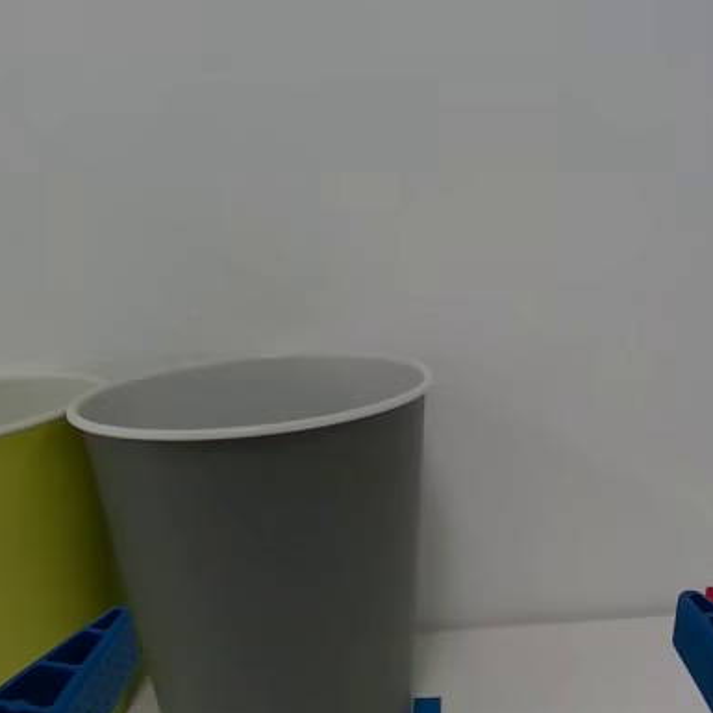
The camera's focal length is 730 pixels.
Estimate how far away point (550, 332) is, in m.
0.521
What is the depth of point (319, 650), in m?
0.389
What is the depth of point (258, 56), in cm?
47.1
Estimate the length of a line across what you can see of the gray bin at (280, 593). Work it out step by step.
Actual size ~ 16.5 cm
Edges: (123, 582), (415, 582)
Size in pixels = 415 - 123 = 292 px
